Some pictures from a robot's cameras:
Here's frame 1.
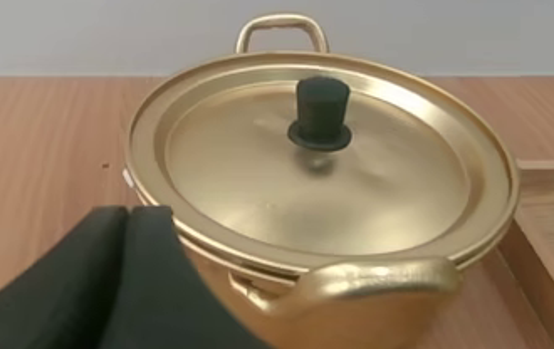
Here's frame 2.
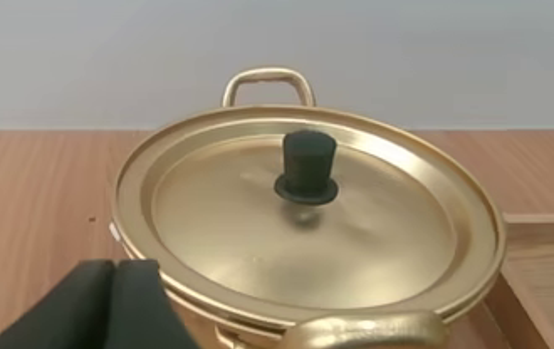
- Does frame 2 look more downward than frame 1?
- no
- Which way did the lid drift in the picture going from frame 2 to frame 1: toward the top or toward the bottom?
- toward the top
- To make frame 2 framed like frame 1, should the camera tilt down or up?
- down
